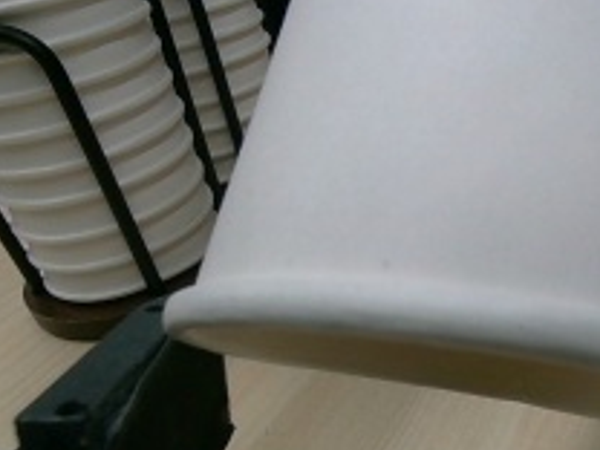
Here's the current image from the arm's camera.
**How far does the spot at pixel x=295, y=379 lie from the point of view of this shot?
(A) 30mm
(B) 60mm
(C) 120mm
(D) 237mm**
D

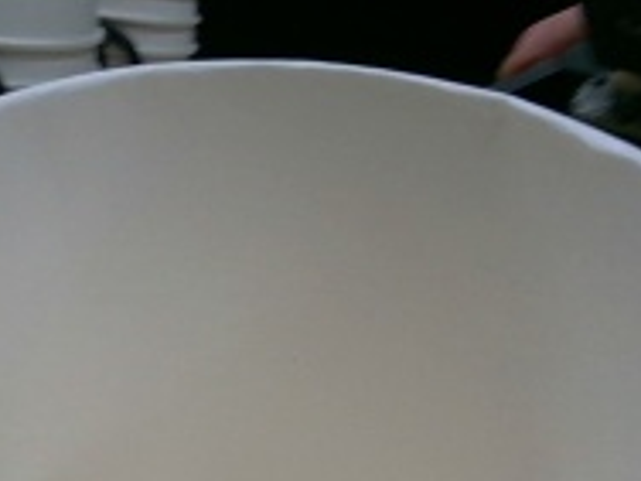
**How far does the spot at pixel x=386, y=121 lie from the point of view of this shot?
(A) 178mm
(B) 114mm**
B

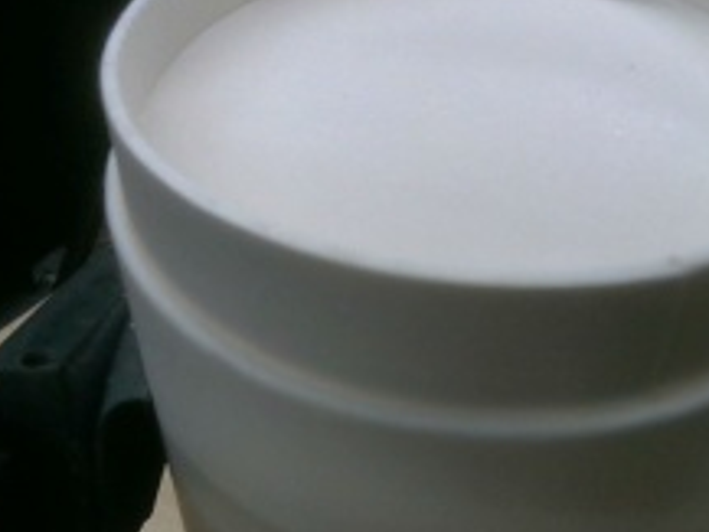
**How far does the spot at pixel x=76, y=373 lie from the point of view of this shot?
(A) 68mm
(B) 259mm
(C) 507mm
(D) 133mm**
A

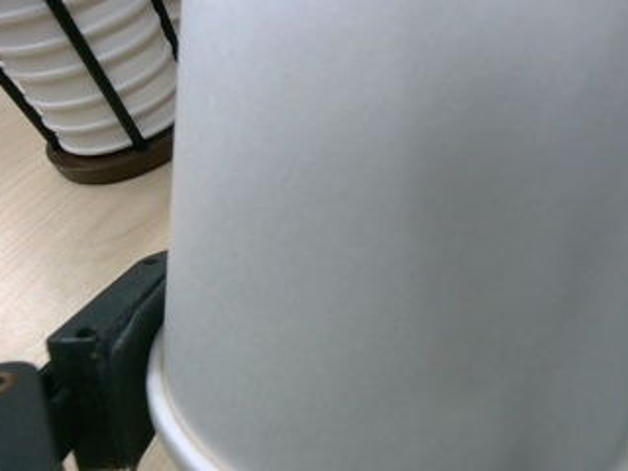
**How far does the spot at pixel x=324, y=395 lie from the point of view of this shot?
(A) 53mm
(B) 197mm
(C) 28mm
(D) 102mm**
A

